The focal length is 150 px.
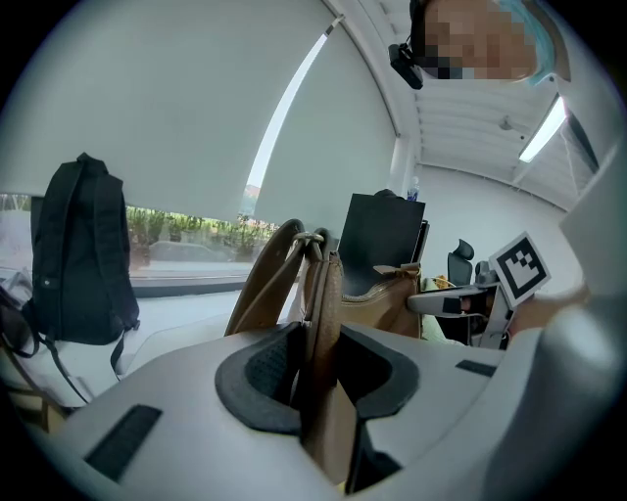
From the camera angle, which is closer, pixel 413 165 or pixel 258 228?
pixel 258 228

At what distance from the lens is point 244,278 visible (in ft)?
2.573

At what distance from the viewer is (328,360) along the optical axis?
8.1cm

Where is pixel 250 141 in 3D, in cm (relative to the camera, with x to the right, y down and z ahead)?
(-26.8, -45.4, 51.2)

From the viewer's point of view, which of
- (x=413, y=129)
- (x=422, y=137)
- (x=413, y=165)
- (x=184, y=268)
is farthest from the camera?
(x=413, y=165)

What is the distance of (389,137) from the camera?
5.178 feet

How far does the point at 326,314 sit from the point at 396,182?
2.349 m

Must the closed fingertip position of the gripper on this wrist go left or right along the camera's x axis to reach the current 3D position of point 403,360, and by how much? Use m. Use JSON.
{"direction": "right", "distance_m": 0.033}

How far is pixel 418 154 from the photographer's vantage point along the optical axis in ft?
7.362

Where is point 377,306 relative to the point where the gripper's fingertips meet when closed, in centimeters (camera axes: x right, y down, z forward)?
(7.3, 2.0, 6.2)

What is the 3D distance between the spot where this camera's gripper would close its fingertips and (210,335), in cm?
36.8

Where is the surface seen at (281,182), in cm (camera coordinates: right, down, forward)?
(-15.6, -32.1, 66.7)

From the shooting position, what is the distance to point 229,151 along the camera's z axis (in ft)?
1.544

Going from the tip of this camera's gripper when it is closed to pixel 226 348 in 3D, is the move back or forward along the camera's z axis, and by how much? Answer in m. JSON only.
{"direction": "back", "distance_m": 0.049}

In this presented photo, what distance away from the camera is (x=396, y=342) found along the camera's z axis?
6.7 centimetres

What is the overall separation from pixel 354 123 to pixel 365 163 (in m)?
0.396

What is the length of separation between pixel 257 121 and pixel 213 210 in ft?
1.397

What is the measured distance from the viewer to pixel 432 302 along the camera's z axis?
0.155 metres

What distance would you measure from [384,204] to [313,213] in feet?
1.390

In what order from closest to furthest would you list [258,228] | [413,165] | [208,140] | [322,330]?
1. [322,330]
2. [208,140]
3. [258,228]
4. [413,165]

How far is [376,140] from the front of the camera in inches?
51.40

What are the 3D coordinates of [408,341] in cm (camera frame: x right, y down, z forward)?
(5.2, 5.2, 6.5)

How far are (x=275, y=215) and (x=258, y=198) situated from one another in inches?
5.00

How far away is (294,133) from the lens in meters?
0.623

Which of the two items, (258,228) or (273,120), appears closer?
(273,120)

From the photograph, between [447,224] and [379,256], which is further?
[447,224]

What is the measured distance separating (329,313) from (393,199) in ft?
2.223
